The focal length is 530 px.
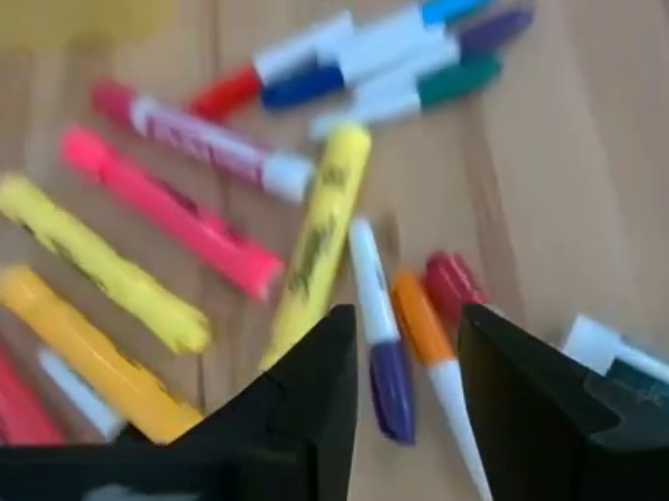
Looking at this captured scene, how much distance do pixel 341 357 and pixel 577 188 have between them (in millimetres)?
167

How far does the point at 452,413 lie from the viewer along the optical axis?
19.1 cm

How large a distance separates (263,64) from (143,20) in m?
0.08

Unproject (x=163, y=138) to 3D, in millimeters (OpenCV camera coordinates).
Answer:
(-75, -49, 239)

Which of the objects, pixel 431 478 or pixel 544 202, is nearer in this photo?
pixel 431 478

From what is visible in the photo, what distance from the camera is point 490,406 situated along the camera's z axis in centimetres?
8.6

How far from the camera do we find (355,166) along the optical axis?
0.708ft

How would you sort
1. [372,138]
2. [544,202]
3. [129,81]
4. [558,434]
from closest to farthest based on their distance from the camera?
[558,434] < [544,202] < [372,138] < [129,81]

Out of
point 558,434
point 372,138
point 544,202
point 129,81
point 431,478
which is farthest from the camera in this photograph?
point 129,81

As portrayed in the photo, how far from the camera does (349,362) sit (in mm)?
85

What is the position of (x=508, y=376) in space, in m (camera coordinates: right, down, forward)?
(0.026, 0.019, 0.077)

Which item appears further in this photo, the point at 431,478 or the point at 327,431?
the point at 431,478

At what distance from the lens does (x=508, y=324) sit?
0.09 meters

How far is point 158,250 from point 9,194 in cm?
7.2

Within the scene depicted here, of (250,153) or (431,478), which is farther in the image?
(250,153)

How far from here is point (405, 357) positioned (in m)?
0.20

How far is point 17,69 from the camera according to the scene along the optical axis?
0.938ft

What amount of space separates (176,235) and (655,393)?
18.8cm

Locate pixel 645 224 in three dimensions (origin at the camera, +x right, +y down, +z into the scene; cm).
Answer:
(12.2, -1.0, 20.1)

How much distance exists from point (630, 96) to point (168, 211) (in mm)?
200

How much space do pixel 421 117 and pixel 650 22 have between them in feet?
0.36

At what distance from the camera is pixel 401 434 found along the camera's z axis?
0.19m

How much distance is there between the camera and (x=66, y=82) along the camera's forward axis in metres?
0.28
